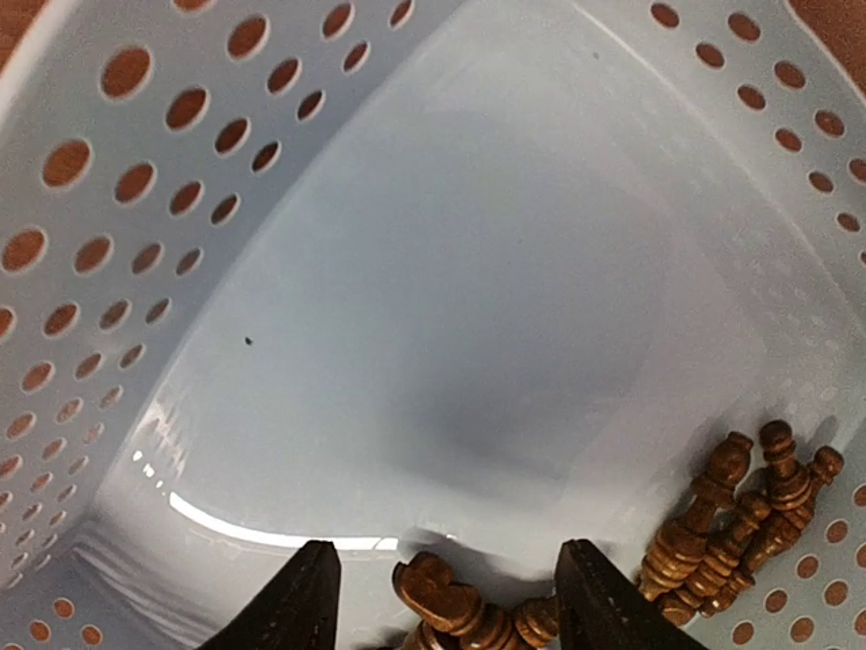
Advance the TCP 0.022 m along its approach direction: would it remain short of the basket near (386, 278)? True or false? true
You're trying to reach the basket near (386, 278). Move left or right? Hmm, left.
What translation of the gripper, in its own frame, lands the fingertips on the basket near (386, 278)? It's 0.015 m to the left, 0.051 m up and 0.046 m forward.
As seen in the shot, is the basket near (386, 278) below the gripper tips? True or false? False.
